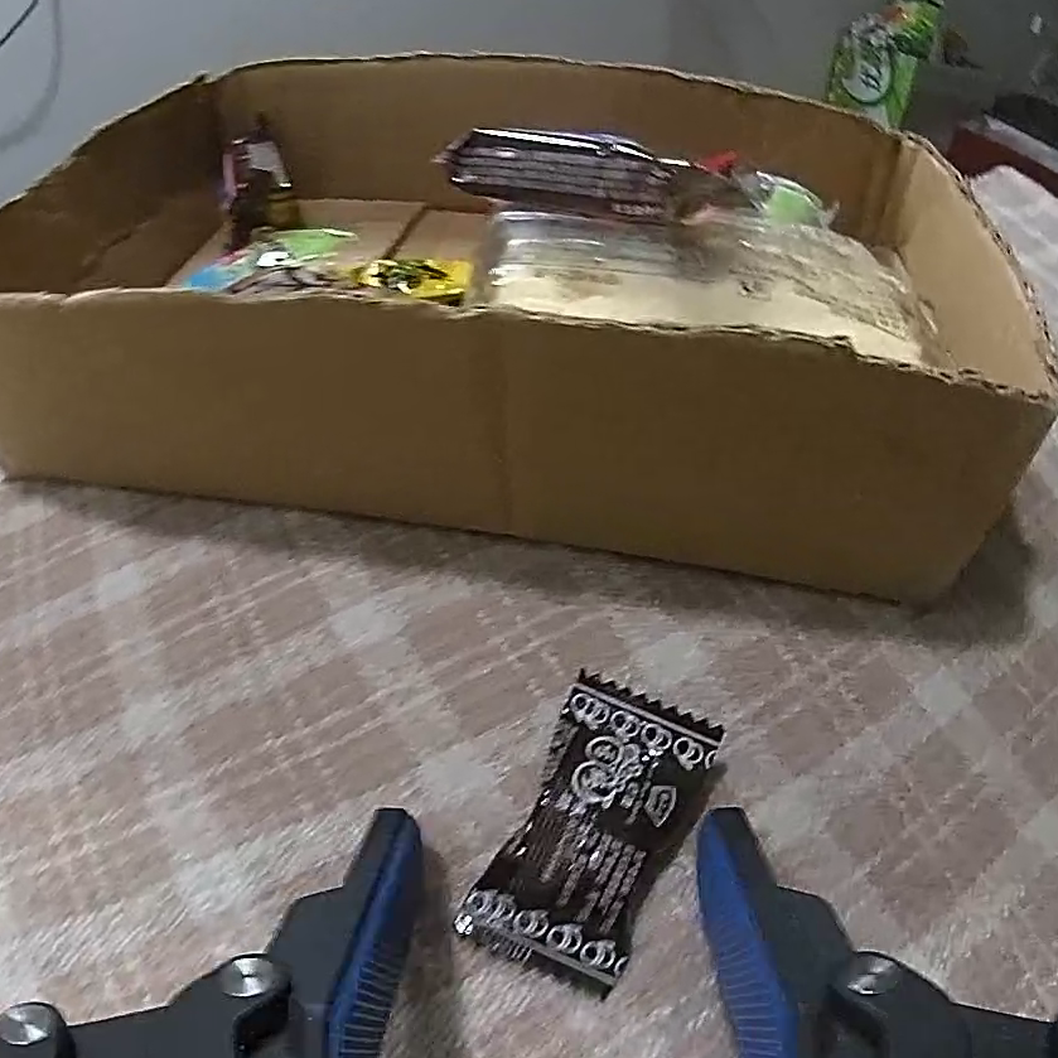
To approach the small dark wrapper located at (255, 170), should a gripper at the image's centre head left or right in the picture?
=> Left.
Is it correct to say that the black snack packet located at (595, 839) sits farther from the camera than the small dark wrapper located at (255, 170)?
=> No.
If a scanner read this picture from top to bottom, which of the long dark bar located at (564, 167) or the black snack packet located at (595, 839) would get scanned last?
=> The black snack packet.
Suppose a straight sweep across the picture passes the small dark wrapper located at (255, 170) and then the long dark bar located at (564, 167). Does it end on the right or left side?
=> Right.
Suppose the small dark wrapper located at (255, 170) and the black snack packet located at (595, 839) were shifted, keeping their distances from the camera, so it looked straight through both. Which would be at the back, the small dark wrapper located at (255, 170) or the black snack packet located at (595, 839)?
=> The small dark wrapper.
